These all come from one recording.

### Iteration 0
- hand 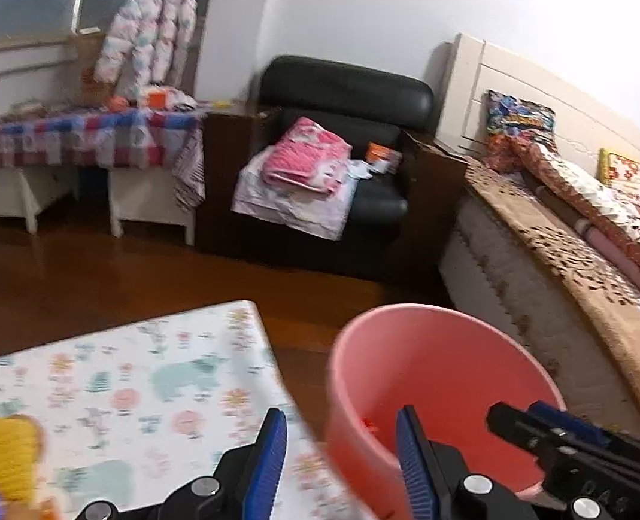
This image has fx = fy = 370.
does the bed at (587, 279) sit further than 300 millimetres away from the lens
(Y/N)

Y

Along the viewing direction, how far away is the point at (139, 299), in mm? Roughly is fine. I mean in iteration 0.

1133 millimetres


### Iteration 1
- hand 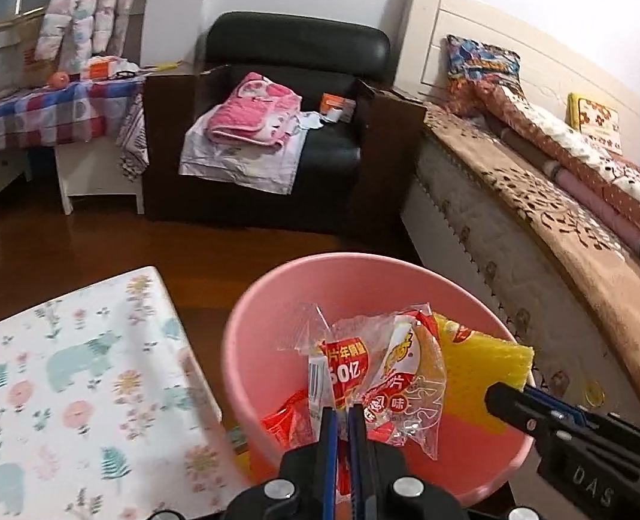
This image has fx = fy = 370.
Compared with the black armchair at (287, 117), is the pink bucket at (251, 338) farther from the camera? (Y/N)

N

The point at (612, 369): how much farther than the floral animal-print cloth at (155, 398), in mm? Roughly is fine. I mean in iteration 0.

199 millimetres

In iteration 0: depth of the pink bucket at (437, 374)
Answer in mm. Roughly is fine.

397 millimetres

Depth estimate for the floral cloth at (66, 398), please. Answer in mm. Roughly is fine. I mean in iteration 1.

201 millimetres

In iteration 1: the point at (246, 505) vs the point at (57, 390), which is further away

The point at (57, 390)

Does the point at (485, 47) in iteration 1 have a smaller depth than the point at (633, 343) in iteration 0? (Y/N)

N

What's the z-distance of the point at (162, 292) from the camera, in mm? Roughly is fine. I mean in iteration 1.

297 millimetres

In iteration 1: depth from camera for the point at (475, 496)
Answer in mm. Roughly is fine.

155 millimetres

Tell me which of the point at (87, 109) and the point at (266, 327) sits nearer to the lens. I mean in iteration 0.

The point at (266, 327)

